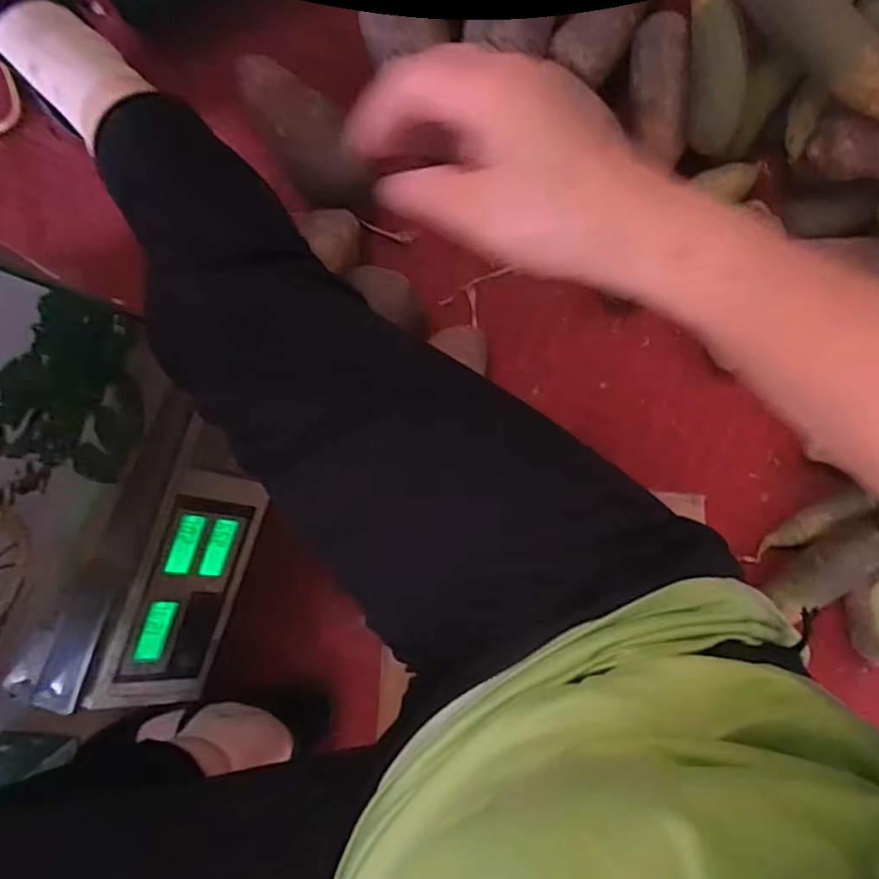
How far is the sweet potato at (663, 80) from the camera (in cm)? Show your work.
Edges: (671, 10), (667, 170)
Physical span ≈ 16.2 cm
Span in the image = √((671 − 667)² + (170 − 10)²) = 160 px
Focal length ≈ 610 px
Depth = focal length × physical span ÷ span in the image = 610 × 16.2 ÷ 160 = 61.8 cm
